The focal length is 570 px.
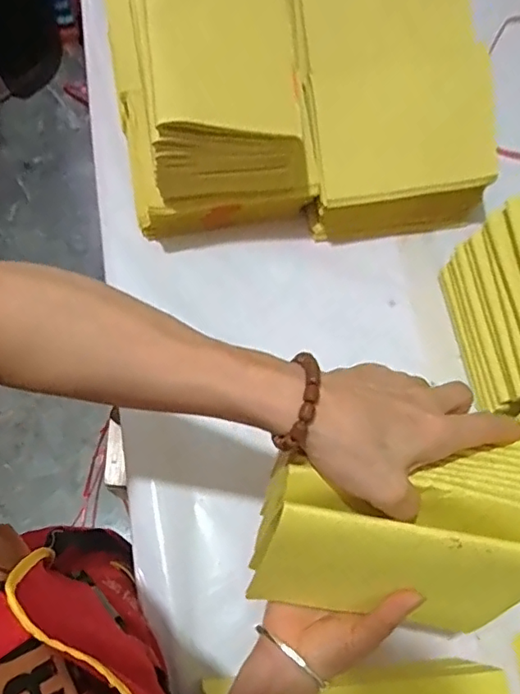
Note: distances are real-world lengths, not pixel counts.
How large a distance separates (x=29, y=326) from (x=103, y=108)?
440mm

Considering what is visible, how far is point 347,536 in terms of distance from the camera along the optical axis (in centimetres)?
31.5

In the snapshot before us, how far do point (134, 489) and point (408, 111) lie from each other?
433mm

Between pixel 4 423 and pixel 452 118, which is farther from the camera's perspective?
pixel 4 423

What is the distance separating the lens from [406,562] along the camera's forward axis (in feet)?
1.075

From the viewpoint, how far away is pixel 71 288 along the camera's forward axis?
0.960ft

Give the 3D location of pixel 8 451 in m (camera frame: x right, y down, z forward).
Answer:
(-0.647, 0.268, 1.361)

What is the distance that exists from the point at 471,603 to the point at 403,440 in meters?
0.140

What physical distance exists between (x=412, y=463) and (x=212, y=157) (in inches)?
12.26

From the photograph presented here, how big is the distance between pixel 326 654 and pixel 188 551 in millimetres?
191

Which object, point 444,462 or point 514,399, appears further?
point 514,399

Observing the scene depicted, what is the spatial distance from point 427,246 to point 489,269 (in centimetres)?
9.3

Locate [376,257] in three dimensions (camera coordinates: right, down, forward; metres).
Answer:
(0.112, -0.081, 0.631)

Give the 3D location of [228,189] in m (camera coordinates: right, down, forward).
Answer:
(-0.033, -0.133, 0.554)

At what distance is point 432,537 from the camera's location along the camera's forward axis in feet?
1.027

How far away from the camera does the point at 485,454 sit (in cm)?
35.2

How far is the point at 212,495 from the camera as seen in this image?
522mm

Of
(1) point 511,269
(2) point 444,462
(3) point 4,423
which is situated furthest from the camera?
(3) point 4,423

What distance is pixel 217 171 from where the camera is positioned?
52.1 cm

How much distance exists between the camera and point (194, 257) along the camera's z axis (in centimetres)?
62.4

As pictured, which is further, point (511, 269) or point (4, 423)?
point (4, 423)

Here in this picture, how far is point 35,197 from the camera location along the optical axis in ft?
5.869

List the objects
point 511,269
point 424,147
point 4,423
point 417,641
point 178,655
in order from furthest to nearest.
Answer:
point 4,423, point 424,147, point 511,269, point 417,641, point 178,655
